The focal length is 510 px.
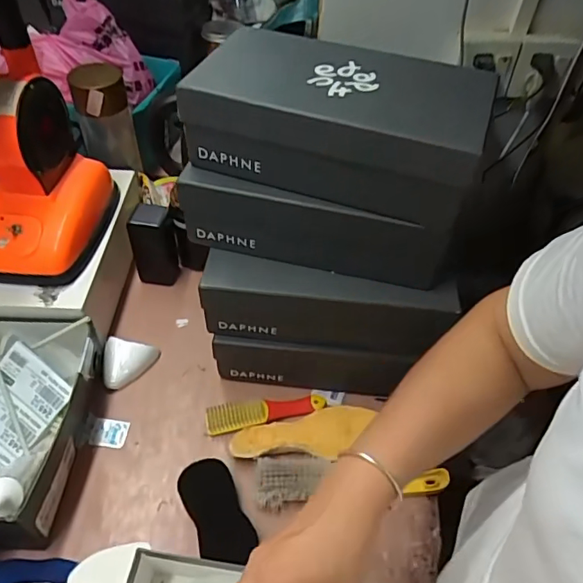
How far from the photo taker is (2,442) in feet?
2.030

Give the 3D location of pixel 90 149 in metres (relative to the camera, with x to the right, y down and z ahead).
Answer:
(-0.348, -0.246, 0.889)

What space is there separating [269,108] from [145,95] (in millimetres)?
528

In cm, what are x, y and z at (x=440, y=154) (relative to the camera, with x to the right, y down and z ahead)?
(13.3, -12.2, 45.5)

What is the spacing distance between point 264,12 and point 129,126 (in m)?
0.629

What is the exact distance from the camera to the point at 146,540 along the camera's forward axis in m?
0.583

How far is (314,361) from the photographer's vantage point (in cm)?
66.3

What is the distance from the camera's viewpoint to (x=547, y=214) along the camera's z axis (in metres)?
0.845

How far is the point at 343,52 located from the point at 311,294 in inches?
10.34

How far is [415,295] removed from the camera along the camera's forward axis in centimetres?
57.6

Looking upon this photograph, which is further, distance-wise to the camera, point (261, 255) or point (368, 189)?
point (261, 255)

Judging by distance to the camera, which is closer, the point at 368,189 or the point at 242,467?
the point at 368,189

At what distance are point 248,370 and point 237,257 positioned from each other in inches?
6.64

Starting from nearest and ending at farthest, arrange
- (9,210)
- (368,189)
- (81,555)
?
(368,189) → (81,555) → (9,210)

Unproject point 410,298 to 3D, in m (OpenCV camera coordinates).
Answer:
(0.134, 0.008, 0.574)

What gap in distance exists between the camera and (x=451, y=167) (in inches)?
18.08

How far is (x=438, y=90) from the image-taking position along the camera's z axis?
520mm

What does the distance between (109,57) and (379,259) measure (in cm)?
64.1

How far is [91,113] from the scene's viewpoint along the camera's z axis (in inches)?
31.11

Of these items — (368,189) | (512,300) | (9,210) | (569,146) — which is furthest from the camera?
(569,146)

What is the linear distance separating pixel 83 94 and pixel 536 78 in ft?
2.220

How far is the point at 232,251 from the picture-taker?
0.612 metres

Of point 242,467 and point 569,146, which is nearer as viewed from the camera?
point 242,467
